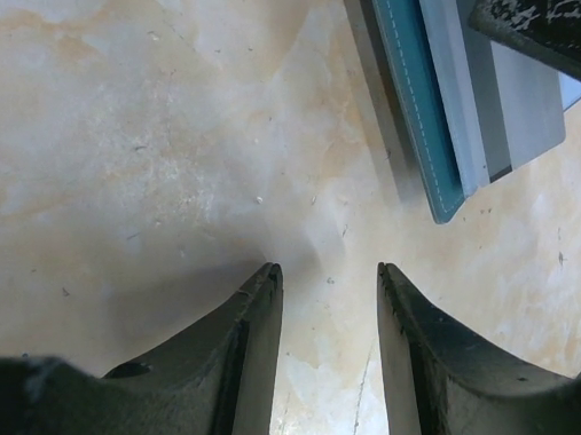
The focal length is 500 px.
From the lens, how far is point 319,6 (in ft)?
0.497

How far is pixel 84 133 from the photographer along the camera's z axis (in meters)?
0.120

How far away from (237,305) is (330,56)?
8.9 cm

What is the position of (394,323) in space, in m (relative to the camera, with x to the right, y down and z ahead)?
(0.022, 0.022, 0.102)

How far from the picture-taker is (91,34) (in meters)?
0.118

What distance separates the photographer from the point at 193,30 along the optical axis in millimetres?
131

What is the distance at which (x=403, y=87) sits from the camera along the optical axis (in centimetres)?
15.7

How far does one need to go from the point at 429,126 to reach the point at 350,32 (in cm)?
4.0

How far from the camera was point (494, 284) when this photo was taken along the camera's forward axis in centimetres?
22.5

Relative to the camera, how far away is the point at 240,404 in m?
0.081

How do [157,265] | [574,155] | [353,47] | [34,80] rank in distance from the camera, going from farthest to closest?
1. [574,155]
2. [353,47]
3. [157,265]
4. [34,80]

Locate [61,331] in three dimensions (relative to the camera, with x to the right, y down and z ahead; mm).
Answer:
(-55, 27, 123)

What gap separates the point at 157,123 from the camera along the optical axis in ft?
0.424

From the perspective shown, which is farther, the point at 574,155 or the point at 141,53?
the point at 574,155

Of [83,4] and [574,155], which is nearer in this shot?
[83,4]

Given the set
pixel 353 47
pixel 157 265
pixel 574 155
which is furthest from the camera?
pixel 574 155

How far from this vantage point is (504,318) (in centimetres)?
23.3

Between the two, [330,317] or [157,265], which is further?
[330,317]

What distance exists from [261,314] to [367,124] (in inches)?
3.48

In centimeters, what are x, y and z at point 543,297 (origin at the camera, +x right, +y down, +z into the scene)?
(13.4, 4.2, 25.2)

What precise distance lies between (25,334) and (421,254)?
0.444ft

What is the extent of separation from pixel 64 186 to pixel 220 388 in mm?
73

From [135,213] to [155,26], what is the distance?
0.047 metres
